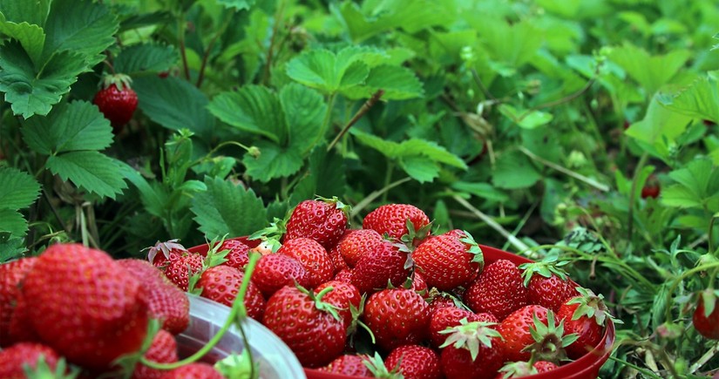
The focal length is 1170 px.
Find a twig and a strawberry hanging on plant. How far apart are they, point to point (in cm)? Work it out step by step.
Twig: pixel (565, 170), depth ≈ 77.6 cm
Strawberry hanging on plant: pixel (117, 100), depth ≈ 60.3 cm
Difference in the image plane ≈ 26.4 cm
Depth difference = 77.6 − 60.3 = 17.3 cm
Straight-line distance = √(difference in the image plane² + depth difference²) = √(26.4² + 17.3²) = 31.6 cm
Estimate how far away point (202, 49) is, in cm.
73.8
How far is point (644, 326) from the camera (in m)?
0.598
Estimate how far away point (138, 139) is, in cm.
71.8
